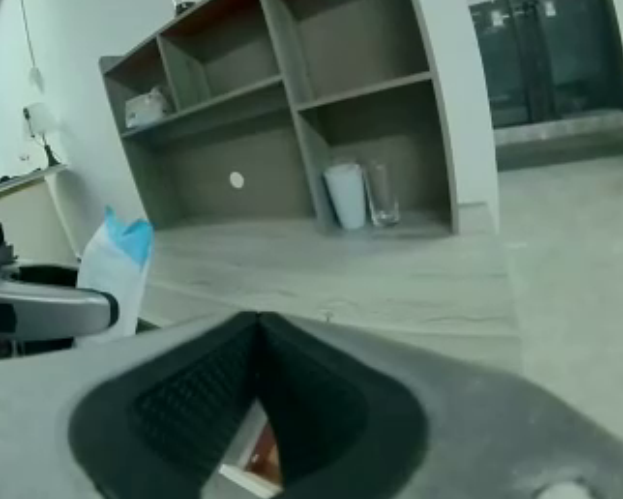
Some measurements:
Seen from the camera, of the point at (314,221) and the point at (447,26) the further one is the point at (314,221).
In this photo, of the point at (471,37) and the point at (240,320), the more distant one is the point at (471,37).
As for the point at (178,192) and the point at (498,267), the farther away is the point at (178,192).
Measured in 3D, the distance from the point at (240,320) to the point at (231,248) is 59.6 centimeters.
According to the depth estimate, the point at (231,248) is 68.4 centimeters from the camera.
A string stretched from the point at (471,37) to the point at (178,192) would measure 94.8 centimeters.
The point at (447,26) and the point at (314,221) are 51.3 centimeters apart.
